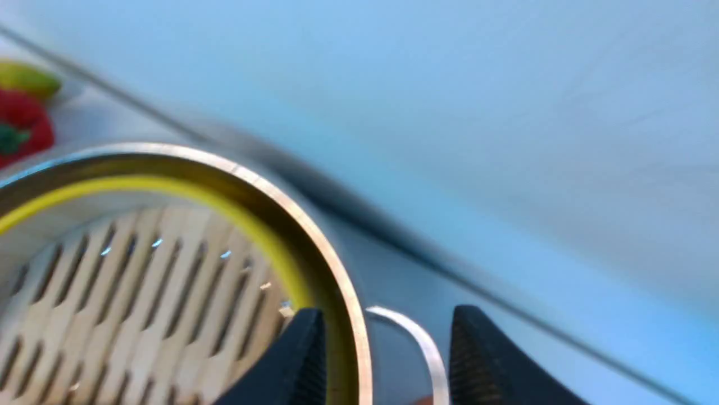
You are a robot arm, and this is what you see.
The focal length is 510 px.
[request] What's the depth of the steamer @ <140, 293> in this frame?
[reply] approx. 27.0 cm
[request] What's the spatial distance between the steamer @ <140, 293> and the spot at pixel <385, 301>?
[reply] approx. 13.1 cm
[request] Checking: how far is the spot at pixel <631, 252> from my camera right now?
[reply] approx. 19.4 cm
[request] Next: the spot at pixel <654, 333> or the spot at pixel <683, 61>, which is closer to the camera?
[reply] the spot at pixel <683, 61>
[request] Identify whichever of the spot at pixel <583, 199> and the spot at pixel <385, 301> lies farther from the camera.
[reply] the spot at pixel <385, 301>
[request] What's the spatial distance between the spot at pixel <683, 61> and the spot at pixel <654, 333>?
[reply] approx. 17.6 cm
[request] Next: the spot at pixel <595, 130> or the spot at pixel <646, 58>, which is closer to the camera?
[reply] the spot at pixel <646, 58>
